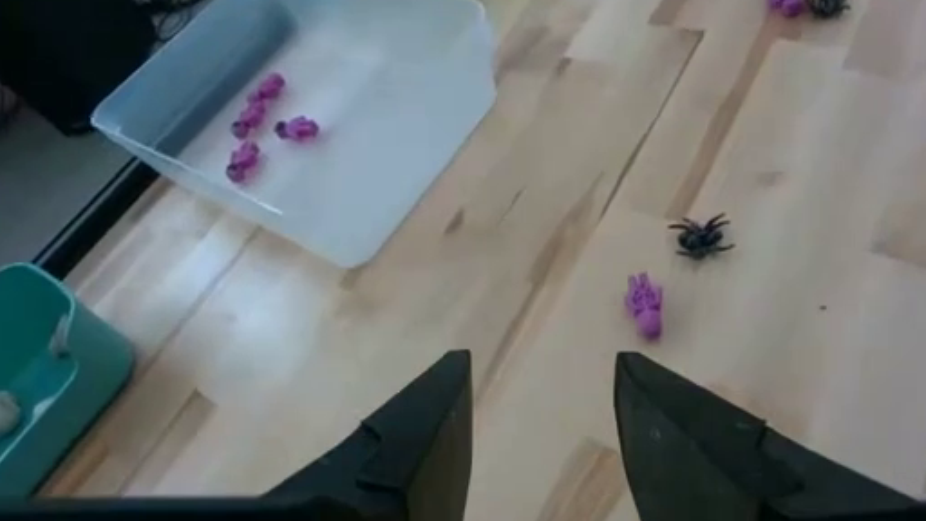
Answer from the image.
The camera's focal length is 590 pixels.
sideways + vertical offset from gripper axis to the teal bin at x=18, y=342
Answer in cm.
The alignment correction needed for the teal bin at x=18, y=342 in the gripper's own frame is 32.4 cm to the left and 11.8 cm down.
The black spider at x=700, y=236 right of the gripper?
yes
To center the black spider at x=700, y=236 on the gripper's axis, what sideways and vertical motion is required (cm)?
Move the gripper 9.9 cm to the right and 3.1 cm down.
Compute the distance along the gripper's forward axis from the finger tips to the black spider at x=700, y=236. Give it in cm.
Something like 20.1 cm.
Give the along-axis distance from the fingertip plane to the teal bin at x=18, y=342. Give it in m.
0.247 m forward.
